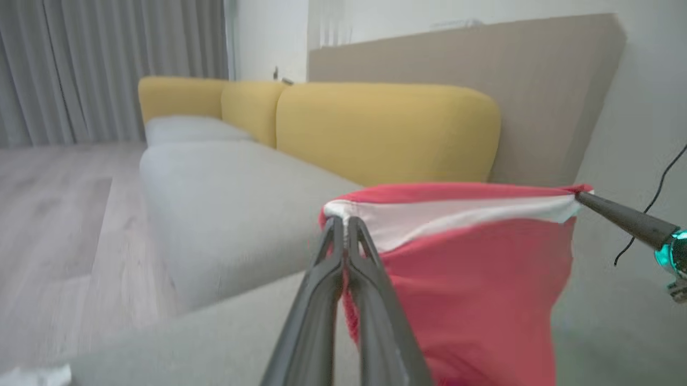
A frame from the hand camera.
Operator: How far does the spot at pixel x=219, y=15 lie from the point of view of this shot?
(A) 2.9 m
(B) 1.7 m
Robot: A
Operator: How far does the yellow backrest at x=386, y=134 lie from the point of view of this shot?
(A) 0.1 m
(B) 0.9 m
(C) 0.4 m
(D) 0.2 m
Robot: B
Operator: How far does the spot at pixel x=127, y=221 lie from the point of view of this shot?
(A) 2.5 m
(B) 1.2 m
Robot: B
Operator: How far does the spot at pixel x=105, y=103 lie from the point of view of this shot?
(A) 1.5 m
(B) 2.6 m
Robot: B
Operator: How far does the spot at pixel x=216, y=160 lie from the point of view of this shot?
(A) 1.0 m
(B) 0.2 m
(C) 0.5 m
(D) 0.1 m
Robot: A
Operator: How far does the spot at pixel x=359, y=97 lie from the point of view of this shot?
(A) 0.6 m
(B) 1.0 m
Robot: B
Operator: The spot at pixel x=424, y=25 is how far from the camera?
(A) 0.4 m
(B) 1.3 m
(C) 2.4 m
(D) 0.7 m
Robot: B
